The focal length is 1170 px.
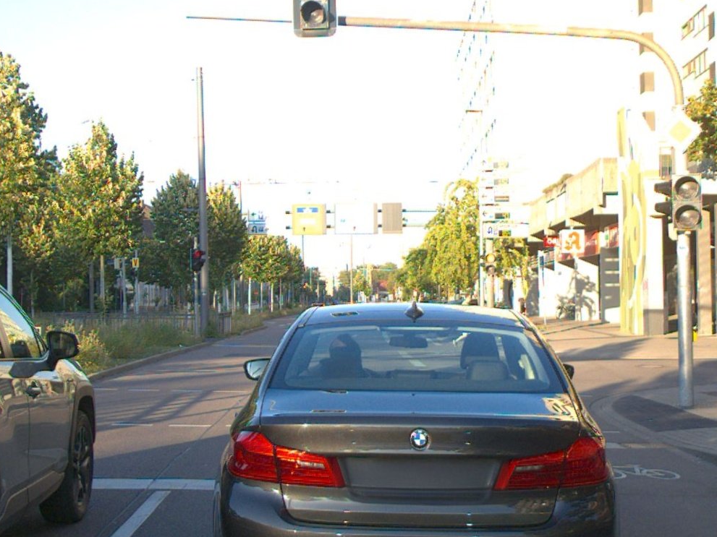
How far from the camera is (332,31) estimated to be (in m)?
16.6

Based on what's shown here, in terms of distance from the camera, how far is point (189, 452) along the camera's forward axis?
37.7 feet

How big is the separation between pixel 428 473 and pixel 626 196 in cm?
4123

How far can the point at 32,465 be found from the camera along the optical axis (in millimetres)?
6367

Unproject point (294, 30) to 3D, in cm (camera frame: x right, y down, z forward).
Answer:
(-91, -320, 1658)

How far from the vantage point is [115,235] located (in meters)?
35.0

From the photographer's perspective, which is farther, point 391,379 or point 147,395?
point 147,395

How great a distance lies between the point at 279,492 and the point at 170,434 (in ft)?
28.4

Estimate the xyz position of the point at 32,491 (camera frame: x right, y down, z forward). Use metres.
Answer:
(-1.76, 1.15, 6.29)

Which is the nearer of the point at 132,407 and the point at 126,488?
the point at 126,488

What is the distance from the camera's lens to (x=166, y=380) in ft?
68.6

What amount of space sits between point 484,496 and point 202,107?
4142cm

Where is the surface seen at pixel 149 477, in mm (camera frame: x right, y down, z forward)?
(-1772, 1690, 9858)

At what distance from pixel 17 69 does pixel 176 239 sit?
2545cm

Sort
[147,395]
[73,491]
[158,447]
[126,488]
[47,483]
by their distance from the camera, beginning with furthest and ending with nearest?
[147,395] → [158,447] → [126,488] → [73,491] → [47,483]

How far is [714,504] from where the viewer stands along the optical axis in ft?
29.3

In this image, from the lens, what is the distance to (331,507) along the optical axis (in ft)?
15.0

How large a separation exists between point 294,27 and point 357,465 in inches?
503

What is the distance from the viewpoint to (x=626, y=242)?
44779mm

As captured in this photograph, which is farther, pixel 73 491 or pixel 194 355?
pixel 194 355

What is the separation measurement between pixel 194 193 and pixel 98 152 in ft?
54.6

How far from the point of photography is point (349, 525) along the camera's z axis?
4.56 m

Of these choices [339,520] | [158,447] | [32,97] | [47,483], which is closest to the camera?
[339,520]
